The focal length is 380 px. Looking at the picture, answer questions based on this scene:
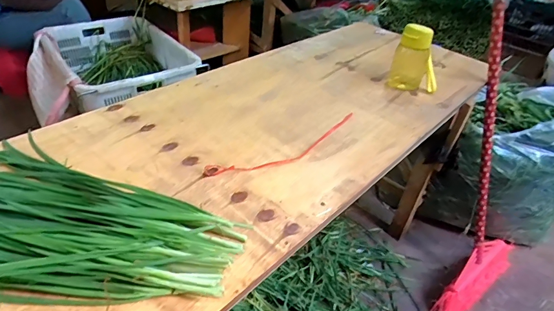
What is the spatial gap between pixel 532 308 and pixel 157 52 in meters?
1.858

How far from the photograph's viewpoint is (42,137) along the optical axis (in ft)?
2.032

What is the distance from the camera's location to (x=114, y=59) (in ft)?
6.241

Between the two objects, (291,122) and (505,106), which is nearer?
(291,122)

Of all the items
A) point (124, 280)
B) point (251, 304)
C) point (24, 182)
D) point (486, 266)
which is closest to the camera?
point (124, 280)

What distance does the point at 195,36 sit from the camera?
2162 millimetres

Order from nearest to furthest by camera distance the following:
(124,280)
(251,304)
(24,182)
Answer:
(124,280) < (24,182) < (251,304)

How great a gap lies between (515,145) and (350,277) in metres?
0.651

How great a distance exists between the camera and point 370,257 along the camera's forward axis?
1.276m

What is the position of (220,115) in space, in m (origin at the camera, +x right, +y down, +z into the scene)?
(-0.107, -0.077, 0.713)

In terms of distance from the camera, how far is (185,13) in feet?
5.790

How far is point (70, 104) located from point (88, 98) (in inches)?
3.26

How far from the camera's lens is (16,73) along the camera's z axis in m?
2.018

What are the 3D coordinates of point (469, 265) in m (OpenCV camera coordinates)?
(0.588, 0.336, 1.145)

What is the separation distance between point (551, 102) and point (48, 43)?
6.788 feet

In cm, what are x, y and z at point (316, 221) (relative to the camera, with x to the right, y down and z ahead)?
(5.4, 9.0, 51.1)

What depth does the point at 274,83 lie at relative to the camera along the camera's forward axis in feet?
2.681

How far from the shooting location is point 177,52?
1.676 m

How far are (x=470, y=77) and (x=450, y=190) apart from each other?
0.451 m

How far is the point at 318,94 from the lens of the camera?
32.92 inches

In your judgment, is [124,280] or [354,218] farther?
[354,218]

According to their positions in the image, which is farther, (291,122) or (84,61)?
(84,61)

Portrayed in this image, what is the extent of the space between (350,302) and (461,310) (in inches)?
13.17
